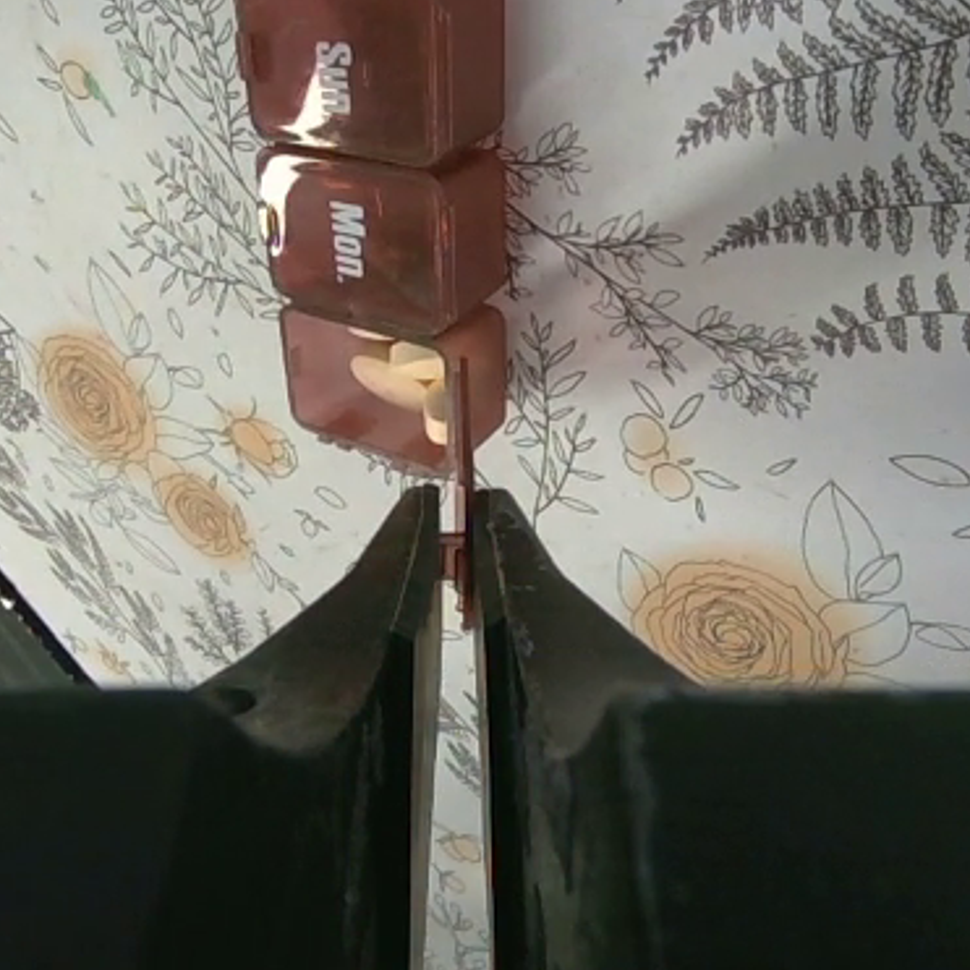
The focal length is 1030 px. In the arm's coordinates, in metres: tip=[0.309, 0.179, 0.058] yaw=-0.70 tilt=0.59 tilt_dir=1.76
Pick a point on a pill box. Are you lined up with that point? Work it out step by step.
Pill box: at (369, 58)
Spot straight below the gripper: (585, 361)
Error right in the image ≈ -0.026 m
Error up in the image ≈ 0.058 m
Image right, in the arm's axes = (cos(yaw), sin(yaw)) = (cos(-0.70), sin(-0.70)) = (0.765, -0.644)
Image up, in the arm's axes = (-sin(yaw), cos(yaw)) = (0.644, 0.765)
Move = error right × image right + error up × image up = -0.026 × (0.765, -0.644) + 0.058 × (0.644, 0.765) = (0.017, 0.061) m
Goal = tip + move = (0.309, 0.179) + (0.017, 0.061) = (0.326, 0.240) m
Length of the move = √(0.017² + 0.061²) = 0.063 m
Lined up (within 0.02 m)? 0.063 ≥ 0.02, so no
